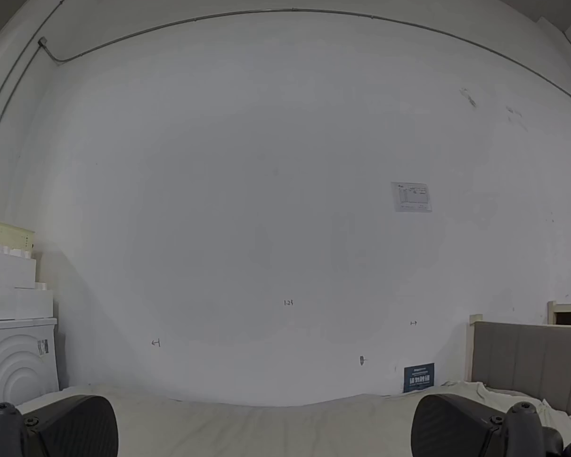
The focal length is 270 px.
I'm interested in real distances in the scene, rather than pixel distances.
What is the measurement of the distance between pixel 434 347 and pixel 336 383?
53.2cm

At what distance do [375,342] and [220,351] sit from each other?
2.344 feet

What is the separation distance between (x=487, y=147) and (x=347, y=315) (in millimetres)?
1479

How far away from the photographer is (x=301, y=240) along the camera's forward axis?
1.23m

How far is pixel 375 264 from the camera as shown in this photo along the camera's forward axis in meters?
1.21

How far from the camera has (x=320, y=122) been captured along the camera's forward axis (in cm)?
140.5

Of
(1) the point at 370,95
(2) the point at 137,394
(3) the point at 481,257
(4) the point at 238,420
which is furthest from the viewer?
(1) the point at 370,95

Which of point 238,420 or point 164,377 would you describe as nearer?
point 238,420

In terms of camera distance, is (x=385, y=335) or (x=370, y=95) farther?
(x=370, y=95)

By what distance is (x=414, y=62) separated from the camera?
1.61 meters

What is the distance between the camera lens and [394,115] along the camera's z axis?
1.45 meters

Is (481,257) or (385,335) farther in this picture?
(481,257)

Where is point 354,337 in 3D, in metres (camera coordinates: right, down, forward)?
(0.321, 0.484, 1.119)

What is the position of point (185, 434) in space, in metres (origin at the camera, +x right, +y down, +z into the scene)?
(-0.320, 0.665, 0.650)

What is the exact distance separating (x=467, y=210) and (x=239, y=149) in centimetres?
129.7

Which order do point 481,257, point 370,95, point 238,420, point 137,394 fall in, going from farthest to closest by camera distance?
point 370,95 > point 481,257 > point 137,394 > point 238,420

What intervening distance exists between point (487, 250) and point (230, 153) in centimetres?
151.2

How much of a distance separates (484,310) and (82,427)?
164.2 cm

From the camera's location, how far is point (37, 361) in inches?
30.72

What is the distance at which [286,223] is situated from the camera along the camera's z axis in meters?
1.25

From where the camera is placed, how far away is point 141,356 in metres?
1.06

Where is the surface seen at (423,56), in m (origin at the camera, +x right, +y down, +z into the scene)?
(1.075, -1.363, 1.644)

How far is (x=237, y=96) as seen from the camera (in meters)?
1.45
